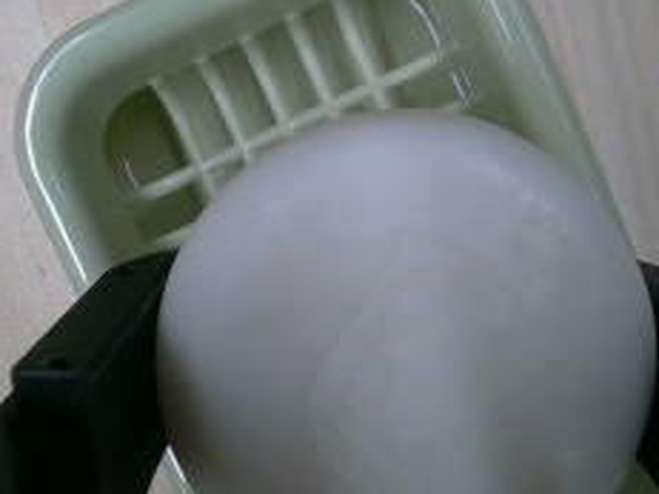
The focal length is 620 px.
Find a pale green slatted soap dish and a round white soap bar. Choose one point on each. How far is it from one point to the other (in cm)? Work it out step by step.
Pale green slatted soap dish: pixel (360, 15), depth ≈ 10.9 cm
Round white soap bar: pixel (406, 361), depth ≈ 6.6 cm
Gap in the image plane ≈ 5.3 cm
Depth gap = 10.9 - 6.6 = 4.3 cm
Straight-line distance = √(gap in the image plane² + depth gap²) = √(5.3² + 4.3²) = 6.8 cm
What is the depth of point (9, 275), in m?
0.135
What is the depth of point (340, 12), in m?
0.106
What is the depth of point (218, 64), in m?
0.108
